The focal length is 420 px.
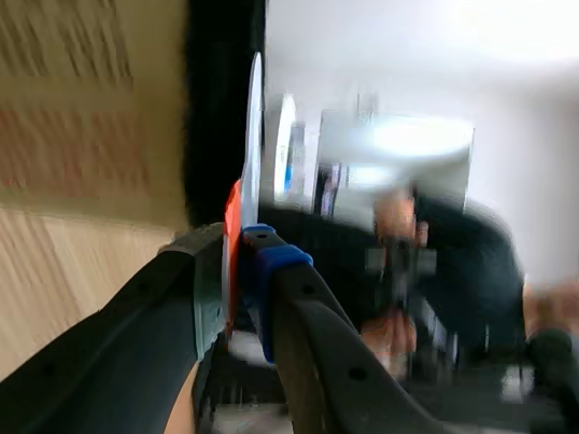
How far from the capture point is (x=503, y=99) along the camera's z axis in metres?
2.477

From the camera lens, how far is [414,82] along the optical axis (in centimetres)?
249.2

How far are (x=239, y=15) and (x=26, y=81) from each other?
0.211 feet

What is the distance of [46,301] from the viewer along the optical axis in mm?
227

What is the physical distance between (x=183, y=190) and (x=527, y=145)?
275.9 cm

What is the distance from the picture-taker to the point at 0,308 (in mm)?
192

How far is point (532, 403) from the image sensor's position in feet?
2.423

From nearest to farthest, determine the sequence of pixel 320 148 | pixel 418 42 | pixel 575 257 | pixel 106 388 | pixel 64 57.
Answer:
pixel 106 388 → pixel 64 57 → pixel 418 42 → pixel 575 257 → pixel 320 148

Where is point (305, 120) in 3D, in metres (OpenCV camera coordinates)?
(0.094, -0.595, 2.614)

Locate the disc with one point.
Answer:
[252,124]

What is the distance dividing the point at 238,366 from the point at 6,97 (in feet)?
2.287

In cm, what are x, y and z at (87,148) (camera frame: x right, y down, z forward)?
(-6.3, -2.2, 13.0)

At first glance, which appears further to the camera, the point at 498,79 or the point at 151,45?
the point at 498,79

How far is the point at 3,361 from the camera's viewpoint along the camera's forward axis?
0.198 m

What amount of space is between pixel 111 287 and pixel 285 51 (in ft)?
7.360

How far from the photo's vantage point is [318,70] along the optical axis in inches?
99.31

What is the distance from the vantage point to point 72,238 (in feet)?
0.813

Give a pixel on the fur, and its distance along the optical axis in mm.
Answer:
(223, 70), 113 mm

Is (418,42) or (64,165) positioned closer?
(64,165)
